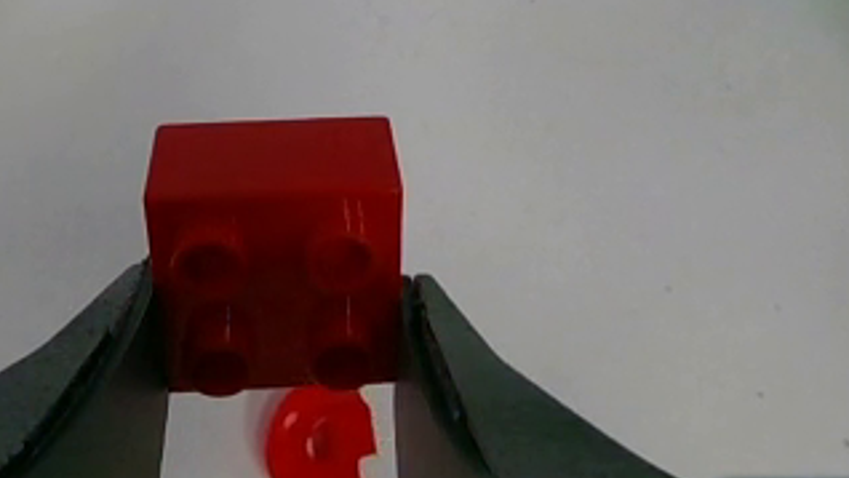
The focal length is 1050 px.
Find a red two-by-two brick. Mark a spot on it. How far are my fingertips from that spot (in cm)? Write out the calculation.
Where the fingertips would meet: pixel (283, 291), depth ≈ 14.9 cm
Red two-by-two brick: pixel (270, 214), depth ≈ 12.7 cm
Ahead = object depth - fingertip depth = 12.7 - 14.9 = -2.2 cm
Right of the fingertips ≈ -0.1 cm
Down from the fingertips ≈ -1.2 cm
Straight-line distance = √(ahead² + right² + down²) = √((-2.2)² + (-0.1)² + (-1.2)²) = 2.5 cm
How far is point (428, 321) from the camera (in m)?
0.121
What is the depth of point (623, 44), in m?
0.470
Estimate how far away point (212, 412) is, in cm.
35.7
